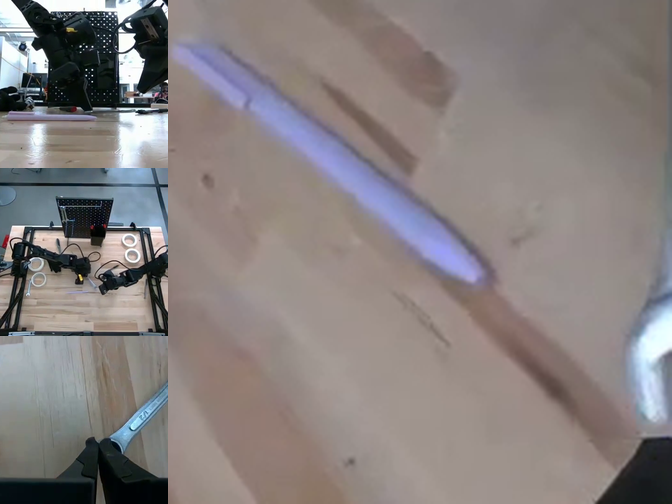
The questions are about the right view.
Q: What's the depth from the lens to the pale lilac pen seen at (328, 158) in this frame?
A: Approximately 23.7 centimetres.
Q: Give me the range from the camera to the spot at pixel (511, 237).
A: Approximately 19.0 centimetres.
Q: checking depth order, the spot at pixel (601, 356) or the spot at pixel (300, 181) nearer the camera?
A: The spot at pixel (601, 356).
